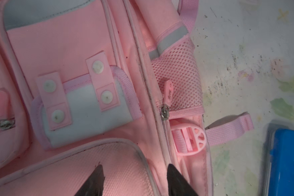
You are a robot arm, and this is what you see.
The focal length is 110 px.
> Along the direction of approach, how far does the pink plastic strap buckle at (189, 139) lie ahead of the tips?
0.036 meters
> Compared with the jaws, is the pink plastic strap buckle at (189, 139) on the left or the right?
Right
